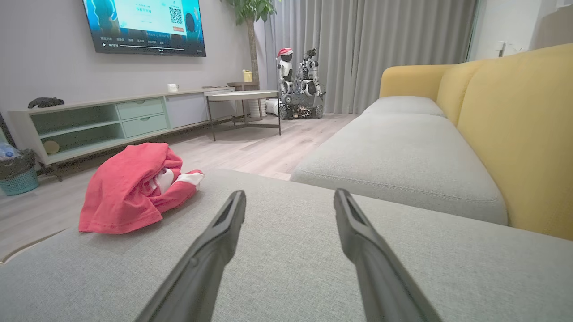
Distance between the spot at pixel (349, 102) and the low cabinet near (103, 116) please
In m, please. My estimate is 3.24 metres.
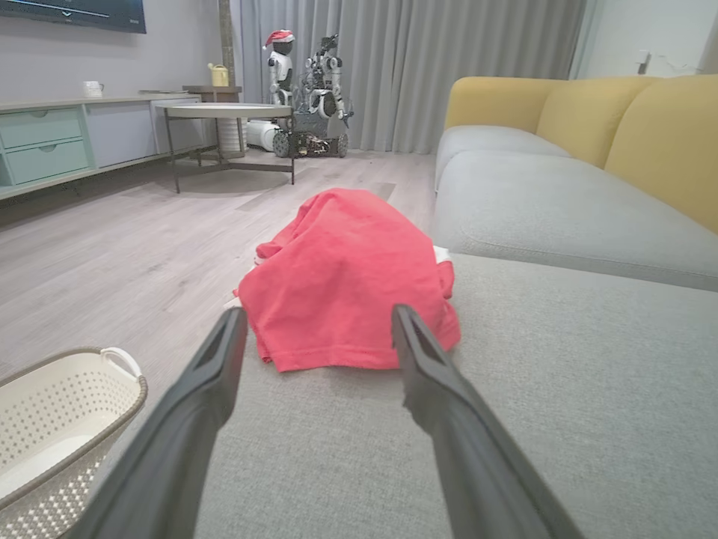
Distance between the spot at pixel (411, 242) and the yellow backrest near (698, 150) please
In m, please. My estimate is 1.11 metres.
